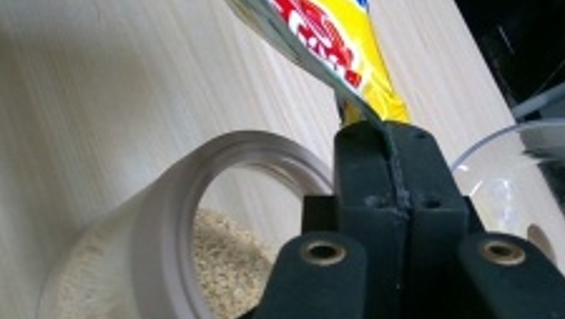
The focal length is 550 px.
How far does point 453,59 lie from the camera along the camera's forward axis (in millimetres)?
512

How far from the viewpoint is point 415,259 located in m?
0.081

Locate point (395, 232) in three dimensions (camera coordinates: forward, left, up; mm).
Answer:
(81, -17, -11)

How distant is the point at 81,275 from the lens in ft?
0.629

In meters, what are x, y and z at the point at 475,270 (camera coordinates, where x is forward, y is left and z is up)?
(0.068, -0.025, -0.014)

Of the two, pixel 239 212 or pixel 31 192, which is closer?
pixel 31 192

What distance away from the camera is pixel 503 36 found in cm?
196.7

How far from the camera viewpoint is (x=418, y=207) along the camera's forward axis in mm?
80

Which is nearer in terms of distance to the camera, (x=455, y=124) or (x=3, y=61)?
(x=3, y=61)

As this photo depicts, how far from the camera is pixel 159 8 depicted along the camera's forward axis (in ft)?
0.974

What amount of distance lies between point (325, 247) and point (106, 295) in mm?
111

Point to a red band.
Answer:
(295, 6)

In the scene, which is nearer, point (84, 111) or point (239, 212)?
point (84, 111)

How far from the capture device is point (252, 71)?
32.5cm

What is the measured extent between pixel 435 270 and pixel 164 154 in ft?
0.656

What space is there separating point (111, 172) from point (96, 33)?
70 millimetres

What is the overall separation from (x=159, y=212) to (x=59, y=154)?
10.4cm

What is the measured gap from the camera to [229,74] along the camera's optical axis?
31.2 cm
